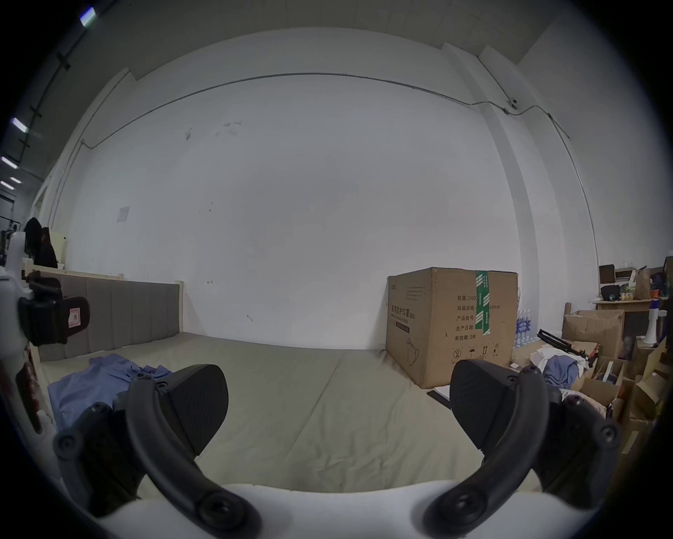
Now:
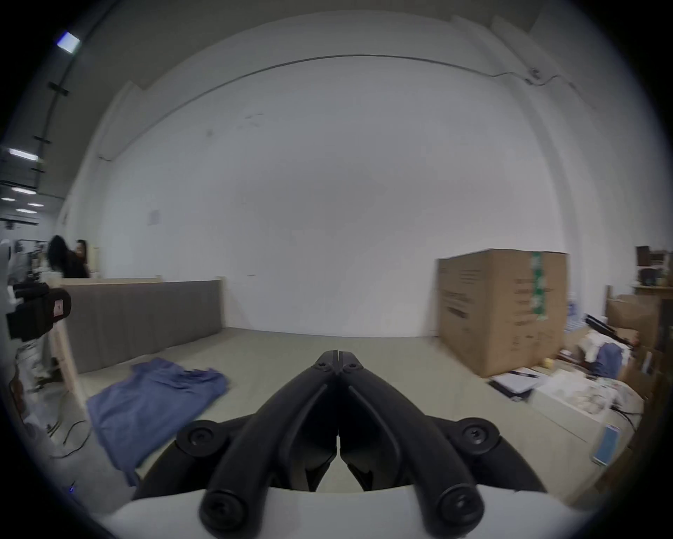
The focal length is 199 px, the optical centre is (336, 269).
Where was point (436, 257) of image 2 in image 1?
[388, 274]
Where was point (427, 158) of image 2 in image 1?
[386, 180]
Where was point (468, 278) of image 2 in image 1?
[412, 295]
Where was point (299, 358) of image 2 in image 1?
[247, 364]
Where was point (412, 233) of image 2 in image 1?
[365, 251]
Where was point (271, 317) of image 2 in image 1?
[225, 324]
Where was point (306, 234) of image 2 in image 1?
[264, 245]
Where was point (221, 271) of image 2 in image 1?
[180, 274]
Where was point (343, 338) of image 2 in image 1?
[293, 348]
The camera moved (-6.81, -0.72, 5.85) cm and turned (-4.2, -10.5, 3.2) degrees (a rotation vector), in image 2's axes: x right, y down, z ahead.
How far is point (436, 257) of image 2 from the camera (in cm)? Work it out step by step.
In image 1: (388, 274)
Lens distortion: too large to triangulate
Depth by eye ≈ 120.8 cm
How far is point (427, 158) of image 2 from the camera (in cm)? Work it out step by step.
In image 1: (386, 180)
Lens distortion: too large to triangulate
Depth by eye ≈ 122.3 cm
